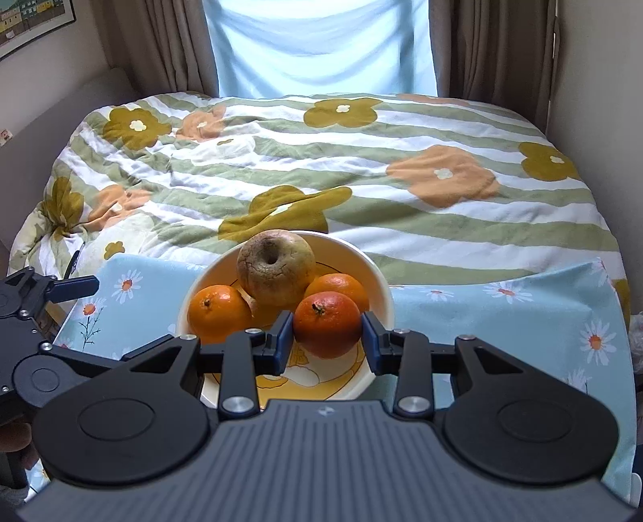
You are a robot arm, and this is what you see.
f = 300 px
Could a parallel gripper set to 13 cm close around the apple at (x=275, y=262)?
yes
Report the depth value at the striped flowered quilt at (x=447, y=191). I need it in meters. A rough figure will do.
approx. 0.65 m
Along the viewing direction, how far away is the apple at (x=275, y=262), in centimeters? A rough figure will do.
approx. 26 cm
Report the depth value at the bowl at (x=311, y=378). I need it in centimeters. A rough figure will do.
approx. 24 cm
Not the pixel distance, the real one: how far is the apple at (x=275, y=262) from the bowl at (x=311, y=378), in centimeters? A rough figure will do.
approx. 11 cm
